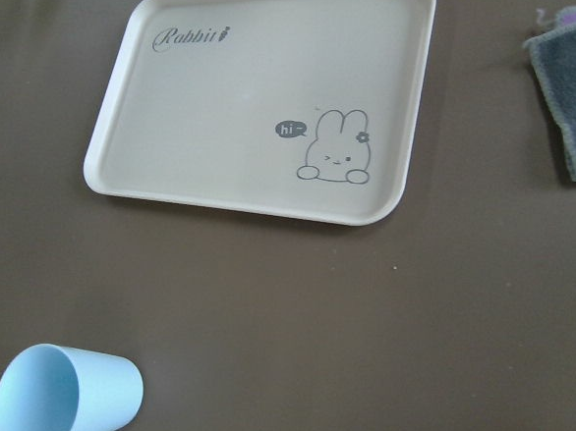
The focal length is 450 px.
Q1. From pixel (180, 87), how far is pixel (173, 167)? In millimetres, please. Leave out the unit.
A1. 83

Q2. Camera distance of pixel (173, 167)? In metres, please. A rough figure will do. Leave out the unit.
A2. 0.42

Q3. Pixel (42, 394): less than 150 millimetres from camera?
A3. no

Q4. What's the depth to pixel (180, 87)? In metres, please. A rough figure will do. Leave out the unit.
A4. 0.44

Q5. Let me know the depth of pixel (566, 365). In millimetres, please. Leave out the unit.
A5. 282

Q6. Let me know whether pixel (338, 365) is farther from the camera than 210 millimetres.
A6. yes

